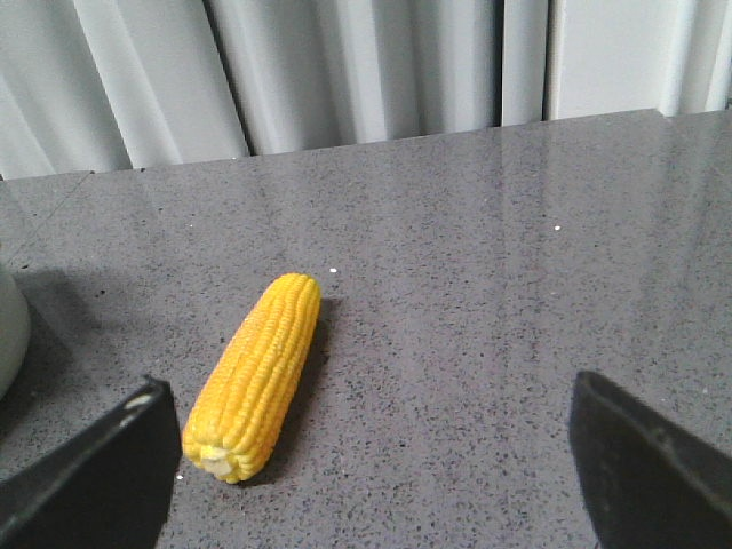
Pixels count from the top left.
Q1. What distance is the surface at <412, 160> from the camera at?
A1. 24.1 inches

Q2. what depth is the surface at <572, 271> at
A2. 16.9 inches

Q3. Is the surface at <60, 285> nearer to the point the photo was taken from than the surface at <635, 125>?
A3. Yep

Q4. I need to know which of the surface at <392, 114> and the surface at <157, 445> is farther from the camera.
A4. The surface at <392, 114>

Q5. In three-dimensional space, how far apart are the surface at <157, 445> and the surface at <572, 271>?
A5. 15.2 inches

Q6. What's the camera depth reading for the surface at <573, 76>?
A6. 24.3 inches

